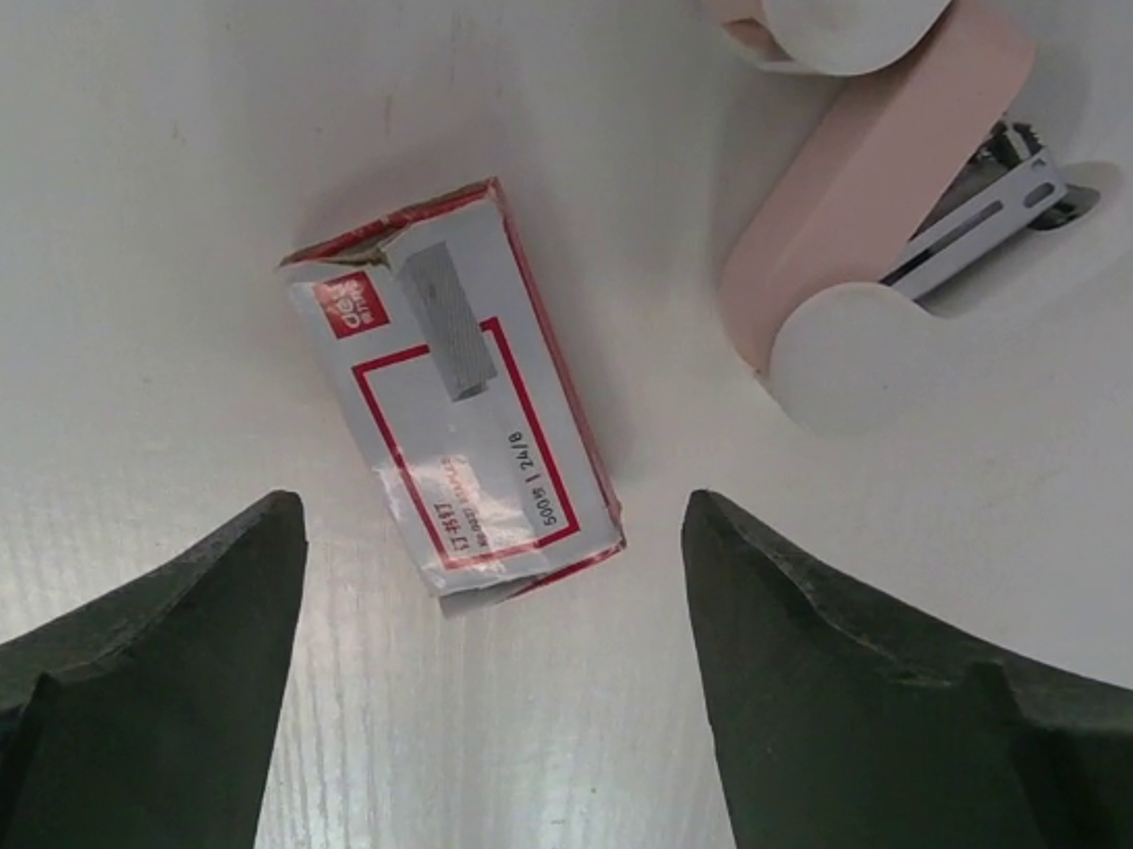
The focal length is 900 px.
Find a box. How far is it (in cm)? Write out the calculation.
Position in the image: (413, 295)
Edge pixels: (357, 443), (561, 361)
Span in pixels = √((561 − 357)² + (443 − 361)²) = 220 px
True span ≈ 3.8 cm
Distance = focal length × true span / span in pixels = 900 × 3.8 / 220 = 15.5 cm
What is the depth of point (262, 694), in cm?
12.2
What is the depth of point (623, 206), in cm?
15.8
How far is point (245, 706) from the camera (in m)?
0.113
